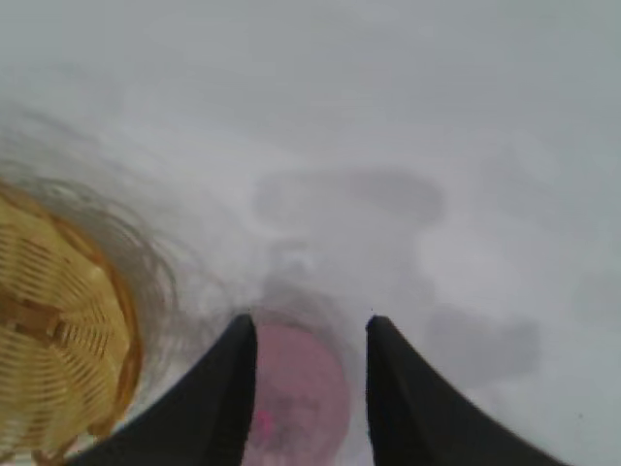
Give me the direct distance from point (403, 194) to point (357, 382). Answer in mm. Return JSON.
Answer:
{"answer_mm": 87}
depth of point (267, 17)
Answer in mm. Return JSON.
Answer:
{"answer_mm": 248}
Could you estimate how far point (403, 194) is from the camera? Answer in mm. Return JSON.
Answer:
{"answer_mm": 230}
Camera distance of point (499, 171)? Answer in mm. Return JSON.
Answer:
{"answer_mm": 228}
Checking: how far is point (357, 382) from my camera right now? Answer in mm. Return JSON.
Answer:
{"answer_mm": 221}
Guess how far point (512, 239) is from the lens. Answer in mm. Return JSON.
Answer:
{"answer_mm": 222}
